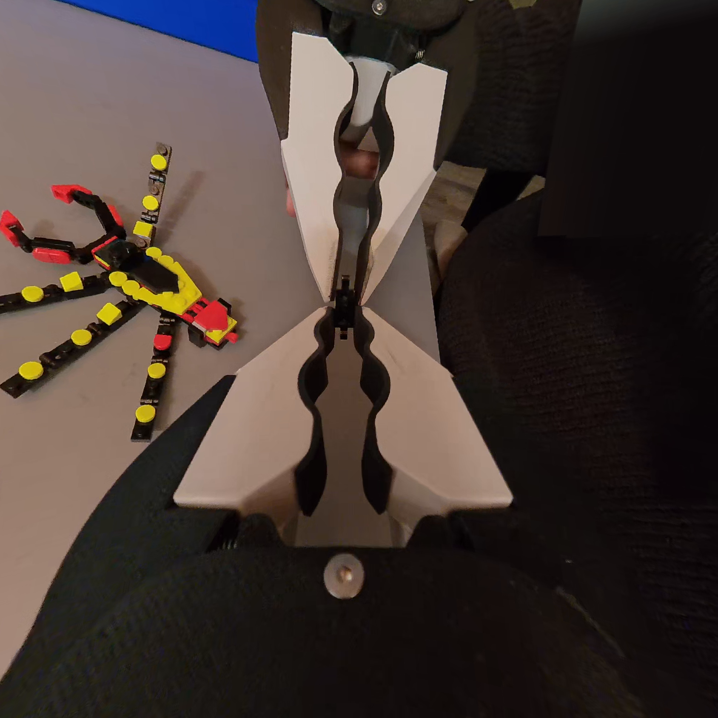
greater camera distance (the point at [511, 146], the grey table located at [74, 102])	point at [511, 146]
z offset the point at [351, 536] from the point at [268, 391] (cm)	9.5
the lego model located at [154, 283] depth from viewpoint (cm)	17.6
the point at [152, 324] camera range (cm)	19.0
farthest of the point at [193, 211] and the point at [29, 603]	point at [193, 211]
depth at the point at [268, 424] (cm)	8.0
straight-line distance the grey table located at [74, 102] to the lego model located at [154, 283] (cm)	18.2
